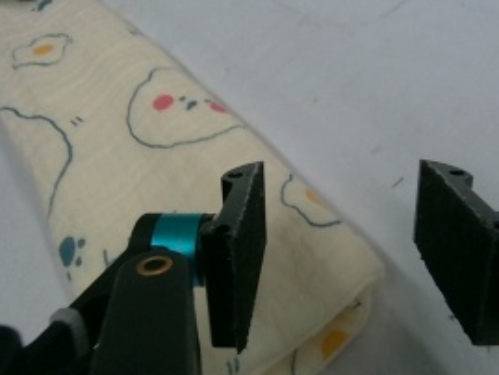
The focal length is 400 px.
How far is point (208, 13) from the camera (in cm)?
20.9
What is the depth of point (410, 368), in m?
0.10
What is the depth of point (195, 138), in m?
0.14
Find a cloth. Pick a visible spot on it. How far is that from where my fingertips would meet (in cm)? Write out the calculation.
Where the fingertips would meet: at (331, 203), depth ≈ 11.2 cm
Cloth: at (128, 142), depth ≈ 15.3 cm
Forward = object depth − fingertip depth = 15.3 − 11.2 = 4.1 cm
Right of the fingertips ≈ -7.4 cm
Down from the fingertips ≈ -2.1 cm
Total distance = √(forward² + right² + down²) = √(4.1² + (-7.4)² + (-2.1)²) = 8.7 cm
